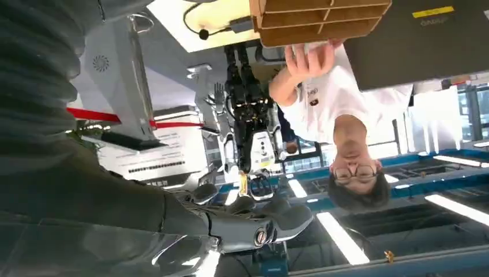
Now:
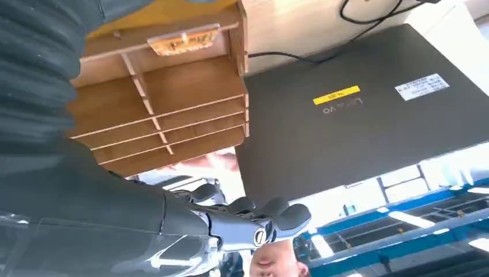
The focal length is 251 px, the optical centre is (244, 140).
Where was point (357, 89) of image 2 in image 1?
[452, 9]
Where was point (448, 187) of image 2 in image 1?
[417, 153]
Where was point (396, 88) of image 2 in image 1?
[484, 12]
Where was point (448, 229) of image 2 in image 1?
[408, 186]
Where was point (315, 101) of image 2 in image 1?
[414, 15]
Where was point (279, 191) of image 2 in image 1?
[384, 77]
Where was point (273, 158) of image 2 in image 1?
[378, 54]
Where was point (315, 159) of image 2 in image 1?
[412, 58]
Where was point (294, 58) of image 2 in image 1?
out of view
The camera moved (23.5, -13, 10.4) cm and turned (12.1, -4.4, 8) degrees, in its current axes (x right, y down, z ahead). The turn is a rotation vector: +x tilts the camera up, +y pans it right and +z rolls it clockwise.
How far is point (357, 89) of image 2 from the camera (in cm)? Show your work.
In image 1: (452, 9)
Lens distortion: small
With the camera's turn undone = (452, 9) rotated by (-12.1, 4.4, -8) degrees = (448, 38)
Disparity in x = 448 - 357 = 91 px
Pixels from centre = 448 - 244 = 204 px
Depth = (focal length · move right - pixels from centre · move ahead) / disparity = (251 · 23.5 - 204 · 10.4) / 91 = (5898.5 - 2121.6) / 91 = 3776.9 / 91 = 41.5 cm
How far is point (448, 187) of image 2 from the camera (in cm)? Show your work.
In image 1: (417, 153)
Lens distortion: small
With the camera's turn undone = (417, 153) rotated by (-12.1, 4.4, -8) degrees = (456, 182)
Disparity in x = 456 - 448 = 8 px, too small to triangulate
Depth by eye ≈ 539.5 cm
